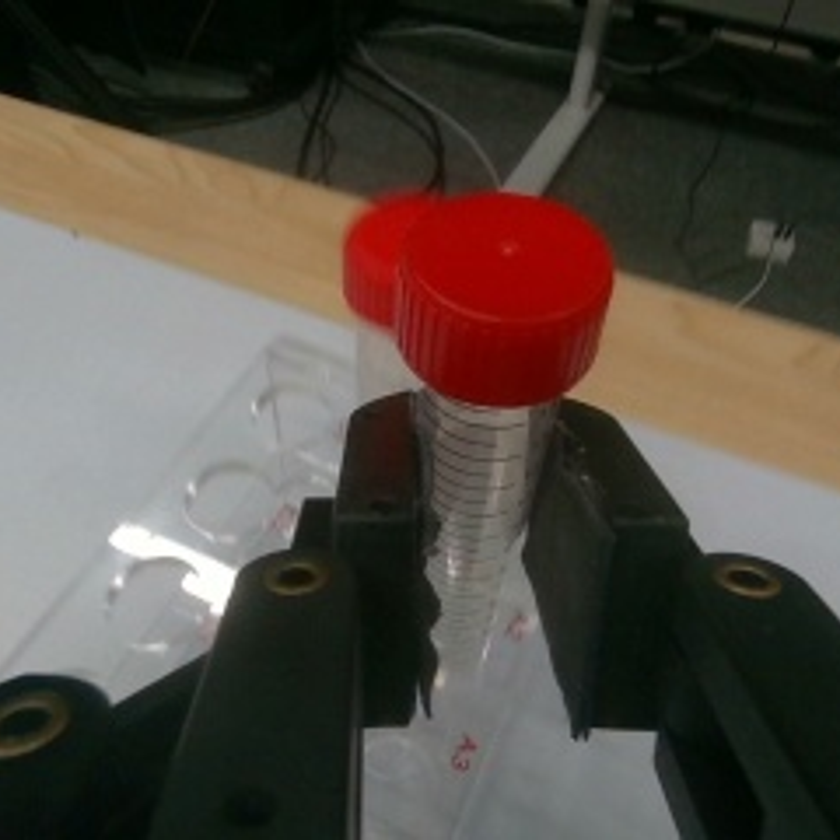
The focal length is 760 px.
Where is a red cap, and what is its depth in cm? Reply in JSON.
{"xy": [509, 264], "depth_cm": 6.6}
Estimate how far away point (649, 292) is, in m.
0.33
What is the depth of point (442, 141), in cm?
149.6
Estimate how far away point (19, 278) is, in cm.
29.2
